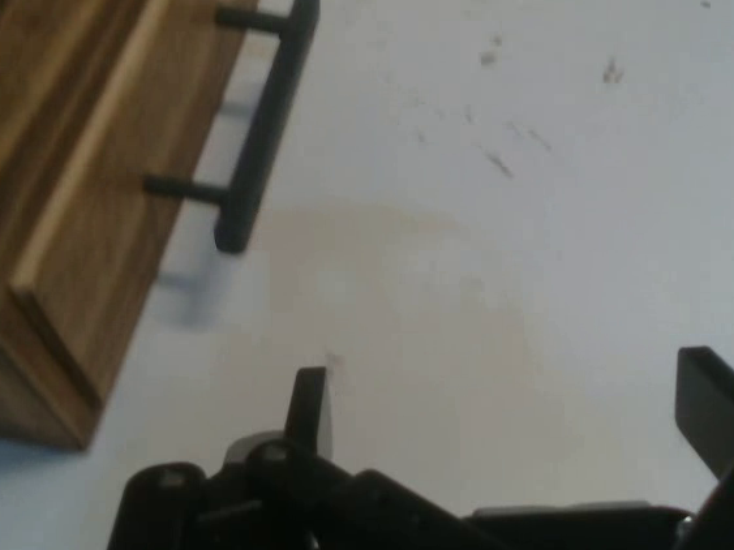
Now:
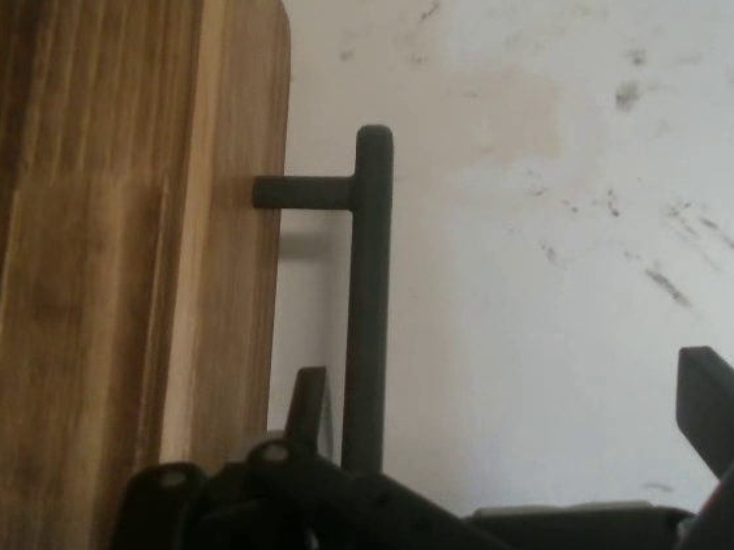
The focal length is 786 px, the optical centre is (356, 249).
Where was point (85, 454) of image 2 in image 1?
[75, 28]
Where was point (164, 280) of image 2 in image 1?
out of view
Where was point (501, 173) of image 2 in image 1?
[395, 90]
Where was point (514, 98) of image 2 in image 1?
[412, 52]
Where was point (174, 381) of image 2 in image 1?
[142, 24]
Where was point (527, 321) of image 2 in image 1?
[397, 173]
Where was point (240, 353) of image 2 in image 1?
[183, 99]
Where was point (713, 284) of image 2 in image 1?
[533, 169]
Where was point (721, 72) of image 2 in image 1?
[554, 58]
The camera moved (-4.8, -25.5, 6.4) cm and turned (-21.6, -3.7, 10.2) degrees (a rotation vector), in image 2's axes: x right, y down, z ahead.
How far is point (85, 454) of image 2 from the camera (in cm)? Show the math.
In image 1: (75, 28)
Lens distortion: small
Corrected for the turn = (75, 28) rotated by (21.6, 3.7, -10.2) degrees = (15, -273)
Shift in y = -273 − 454 = -727 px
Pixels from centre = -273 − 249 = -522 px
Depth = (focal length × move down − pixels from centre × move ahead) / shift = (786 × (-25.5) − (-522) × 6.4) / (-727) = (-20043 − (-3340.8)) / (-727) = -16702.2 / (-727) = 23.0 cm
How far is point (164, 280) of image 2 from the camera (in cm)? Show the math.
In image 1: out of view, so can't triangulate
Estimated depth ≈ 24.7 cm
